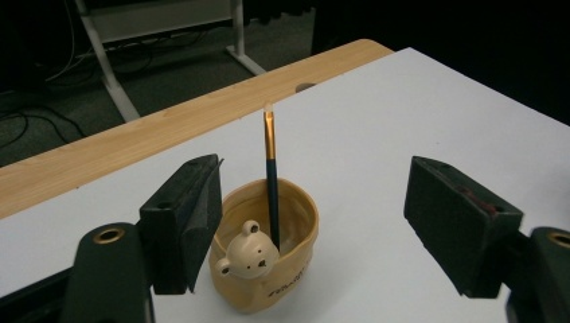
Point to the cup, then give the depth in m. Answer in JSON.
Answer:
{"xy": [265, 252], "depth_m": 0.168}

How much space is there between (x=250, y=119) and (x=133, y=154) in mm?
155

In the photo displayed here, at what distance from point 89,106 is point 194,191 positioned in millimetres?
1677

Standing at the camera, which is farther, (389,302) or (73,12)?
(73,12)

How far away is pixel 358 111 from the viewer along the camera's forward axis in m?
0.421

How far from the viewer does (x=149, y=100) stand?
1479mm

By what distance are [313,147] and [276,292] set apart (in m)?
0.193

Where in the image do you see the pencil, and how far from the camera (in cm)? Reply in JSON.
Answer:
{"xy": [269, 179], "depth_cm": 22.1}

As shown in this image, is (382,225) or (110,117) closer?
(382,225)

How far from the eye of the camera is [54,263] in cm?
25.1

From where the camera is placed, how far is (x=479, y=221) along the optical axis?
2.68 inches

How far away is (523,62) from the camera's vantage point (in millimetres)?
665

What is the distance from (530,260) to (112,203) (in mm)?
325

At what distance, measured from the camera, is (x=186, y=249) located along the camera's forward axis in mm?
72

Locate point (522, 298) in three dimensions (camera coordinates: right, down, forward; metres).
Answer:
(0.051, 0.029, 0.063)

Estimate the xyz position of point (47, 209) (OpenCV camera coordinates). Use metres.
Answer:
(-0.234, 0.047, 0.285)

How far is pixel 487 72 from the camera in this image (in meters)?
0.736

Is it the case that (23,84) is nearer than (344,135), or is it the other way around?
(344,135)

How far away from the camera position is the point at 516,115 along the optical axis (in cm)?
44.1
